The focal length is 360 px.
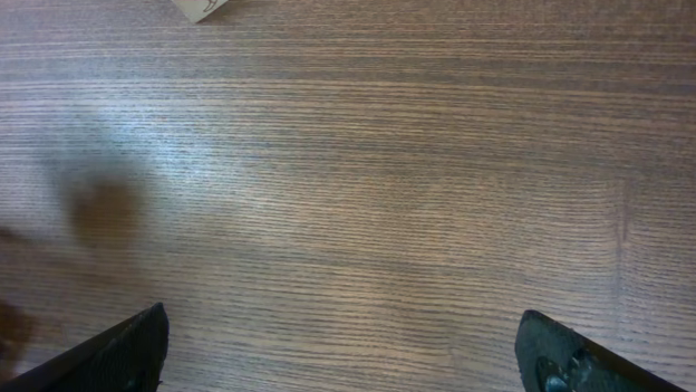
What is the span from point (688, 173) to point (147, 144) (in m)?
0.284

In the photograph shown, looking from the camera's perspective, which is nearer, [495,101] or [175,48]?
[495,101]

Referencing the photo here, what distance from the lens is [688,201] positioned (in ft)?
0.574

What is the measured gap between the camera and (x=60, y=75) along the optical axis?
0.717 ft

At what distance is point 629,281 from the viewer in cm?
17.4

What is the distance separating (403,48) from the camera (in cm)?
19.7

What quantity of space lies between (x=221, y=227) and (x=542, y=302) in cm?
17.0

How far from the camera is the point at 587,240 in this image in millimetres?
178

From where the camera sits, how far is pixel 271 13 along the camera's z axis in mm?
207

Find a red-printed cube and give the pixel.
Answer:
[202,3]

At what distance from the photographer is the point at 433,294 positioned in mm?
184

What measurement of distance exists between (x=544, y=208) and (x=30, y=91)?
0.307m

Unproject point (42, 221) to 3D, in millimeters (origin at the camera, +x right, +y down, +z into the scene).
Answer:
(-182, 15, 211)

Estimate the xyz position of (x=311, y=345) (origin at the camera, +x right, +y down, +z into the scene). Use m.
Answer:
(-0.019, 0.078, 0.188)

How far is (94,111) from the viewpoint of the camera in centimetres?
21.4

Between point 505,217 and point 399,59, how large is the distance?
0.100 m

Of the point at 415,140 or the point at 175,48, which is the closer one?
the point at 415,140

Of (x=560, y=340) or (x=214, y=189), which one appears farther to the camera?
(x=214, y=189)
